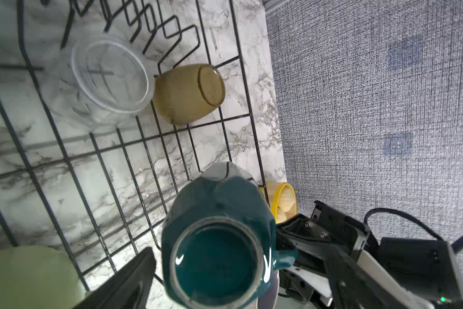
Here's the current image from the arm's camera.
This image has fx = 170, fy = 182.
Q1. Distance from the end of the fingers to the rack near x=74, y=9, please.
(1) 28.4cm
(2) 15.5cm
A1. 1

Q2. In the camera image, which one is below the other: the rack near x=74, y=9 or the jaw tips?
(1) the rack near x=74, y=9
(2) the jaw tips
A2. 2

